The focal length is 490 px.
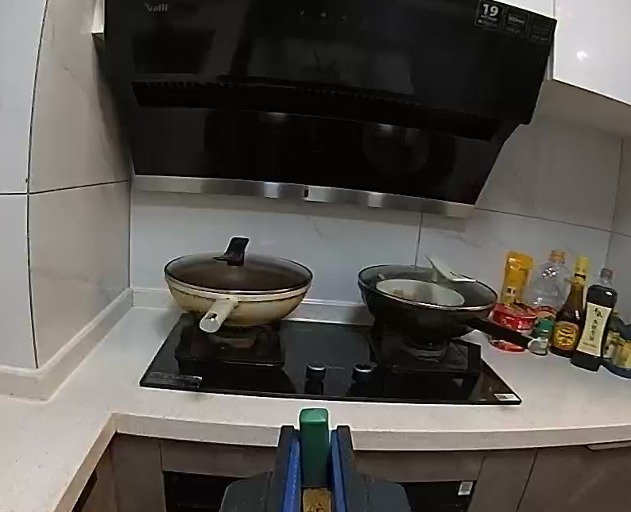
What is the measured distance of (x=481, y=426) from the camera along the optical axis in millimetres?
812

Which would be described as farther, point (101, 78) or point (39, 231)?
point (101, 78)

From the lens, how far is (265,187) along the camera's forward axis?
1231mm

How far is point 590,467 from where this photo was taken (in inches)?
33.42

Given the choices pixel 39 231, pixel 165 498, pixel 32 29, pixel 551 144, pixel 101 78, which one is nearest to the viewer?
pixel 32 29

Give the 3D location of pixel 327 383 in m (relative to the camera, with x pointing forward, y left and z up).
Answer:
(0.937, -0.023, -0.248)

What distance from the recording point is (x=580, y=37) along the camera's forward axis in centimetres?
86.7

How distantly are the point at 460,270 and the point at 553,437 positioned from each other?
627 millimetres

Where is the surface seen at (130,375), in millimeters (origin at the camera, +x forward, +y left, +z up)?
(880, 359, -226)

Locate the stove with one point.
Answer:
[329, 364]

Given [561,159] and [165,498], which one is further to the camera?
[561,159]

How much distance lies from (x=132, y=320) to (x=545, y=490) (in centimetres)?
105.8

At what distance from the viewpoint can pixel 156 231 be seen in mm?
1279

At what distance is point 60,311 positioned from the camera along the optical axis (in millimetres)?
831

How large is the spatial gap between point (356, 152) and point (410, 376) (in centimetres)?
54.0

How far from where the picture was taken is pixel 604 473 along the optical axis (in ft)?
2.812

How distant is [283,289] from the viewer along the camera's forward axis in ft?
3.163

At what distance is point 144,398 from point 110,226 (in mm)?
484
